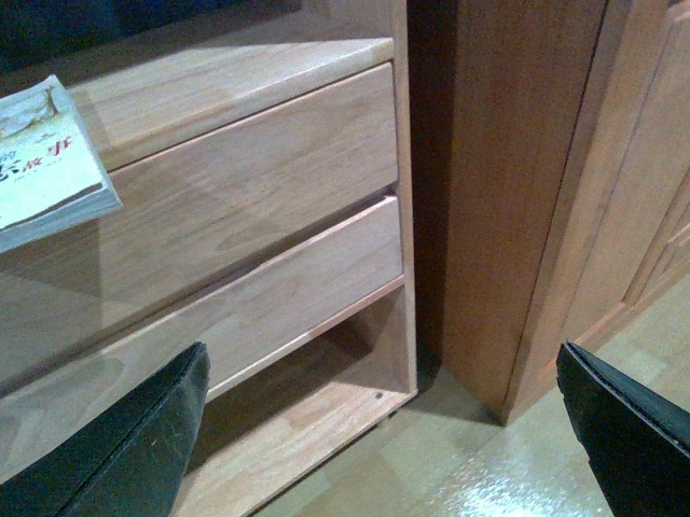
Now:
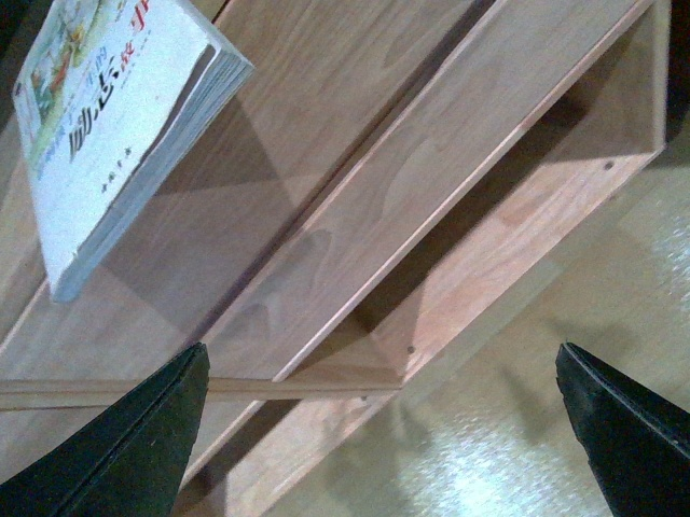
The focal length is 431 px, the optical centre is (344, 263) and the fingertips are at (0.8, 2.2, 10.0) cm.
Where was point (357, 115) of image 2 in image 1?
[185, 274]
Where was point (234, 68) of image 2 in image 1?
[109, 201]
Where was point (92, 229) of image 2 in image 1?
out of view
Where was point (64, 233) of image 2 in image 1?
out of view
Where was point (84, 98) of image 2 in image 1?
out of view
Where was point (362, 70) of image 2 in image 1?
[200, 245]
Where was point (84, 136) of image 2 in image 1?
out of view
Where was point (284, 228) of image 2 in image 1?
[82, 344]
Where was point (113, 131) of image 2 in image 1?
out of view
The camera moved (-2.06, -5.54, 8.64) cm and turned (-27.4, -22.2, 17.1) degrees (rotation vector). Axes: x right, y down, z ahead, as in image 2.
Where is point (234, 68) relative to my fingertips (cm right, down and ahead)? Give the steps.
Match in image 1: (109, 201)
Lens distortion: small, but the shift is too small to rely on once the turn is undone
Depth ≈ 16.7 cm
Right of the camera = (x - centre x) · depth / focal length = (234 - 344) · 16.7 / 431 = -4.3 cm
Down from the camera = (y - centre y) · depth / focal length = (68 - 263) · 16.7 / 431 = -7.6 cm
Offset = (right, down, depth) - fingertips = (-4.3, -7.6, 16.7) - (0.8, 2.2, 10.0) = (-5.1, -9.8, 6.7) cm
Between the fingers? no
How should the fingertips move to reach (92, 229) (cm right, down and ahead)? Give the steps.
Match in image 1: out of view, so can't triangulate
Depth ≈ 18.6 cm
Right of the camera = (x - centre x) · depth / focal length = (92 - 344) · 18.6 / 431 = -10.9 cm
Down from the camera = (y - centre y) · depth / focal length = (229 - 263) · 18.6 / 431 = -1.5 cm
Offset = (right, down, depth) - fingertips = (-10.9, -1.5, 18.6) - (0.8, 2.2, 10.0) = (-11.7, -3.7, 8.6) cm
Between the fingers? no
